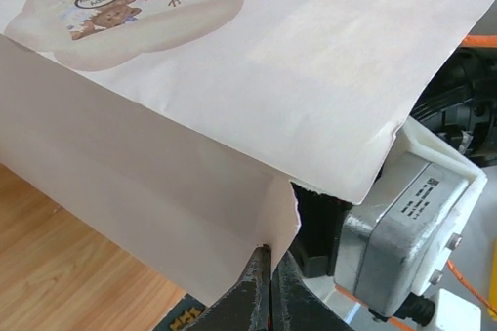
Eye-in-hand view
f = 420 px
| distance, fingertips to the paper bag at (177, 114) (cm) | 5.8 |
